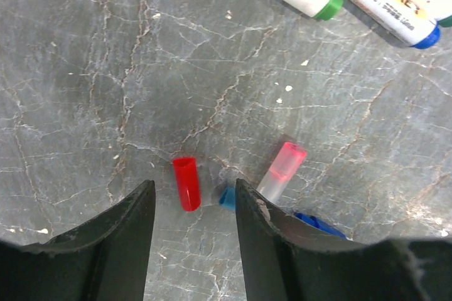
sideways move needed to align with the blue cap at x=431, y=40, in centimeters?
About 9.8 cm right.
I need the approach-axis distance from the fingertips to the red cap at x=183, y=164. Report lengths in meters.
Approx. 0.010 m.
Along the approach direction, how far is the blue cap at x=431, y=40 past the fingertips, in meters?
About 0.025 m, forward only.
